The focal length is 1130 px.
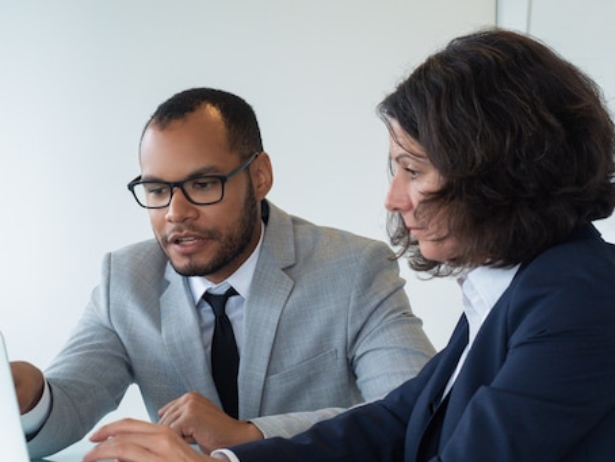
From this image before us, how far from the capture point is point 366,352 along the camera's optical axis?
2.37m

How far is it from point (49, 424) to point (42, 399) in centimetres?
5

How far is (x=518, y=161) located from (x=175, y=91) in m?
3.37

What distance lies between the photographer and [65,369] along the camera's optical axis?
7.50ft

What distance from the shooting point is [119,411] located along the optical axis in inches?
194

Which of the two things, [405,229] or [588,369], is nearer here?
[588,369]

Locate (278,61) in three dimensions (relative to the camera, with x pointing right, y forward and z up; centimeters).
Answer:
(-12, 462, 69)

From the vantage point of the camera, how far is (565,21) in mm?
4181

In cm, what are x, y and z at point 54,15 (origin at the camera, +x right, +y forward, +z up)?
(-112, 498, 96)

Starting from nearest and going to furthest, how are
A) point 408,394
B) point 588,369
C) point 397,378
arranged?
point 588,369 → point 408,394 → point 397,378

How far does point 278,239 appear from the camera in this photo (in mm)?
2500

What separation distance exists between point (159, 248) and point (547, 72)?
1.21m

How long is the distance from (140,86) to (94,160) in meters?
0.39

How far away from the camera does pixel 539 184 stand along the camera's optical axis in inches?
61.1

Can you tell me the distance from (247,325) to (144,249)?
330 millimetres

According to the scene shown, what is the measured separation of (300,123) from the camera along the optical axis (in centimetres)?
459

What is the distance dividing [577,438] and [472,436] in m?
0.14

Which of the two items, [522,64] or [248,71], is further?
[248,71]

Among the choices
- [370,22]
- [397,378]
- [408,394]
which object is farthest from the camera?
[370,22]

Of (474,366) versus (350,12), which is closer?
(474,366)

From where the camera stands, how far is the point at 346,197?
454cm

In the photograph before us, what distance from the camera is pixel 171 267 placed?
2.51m

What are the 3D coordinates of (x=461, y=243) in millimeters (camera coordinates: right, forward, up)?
(214, 1581, -17)
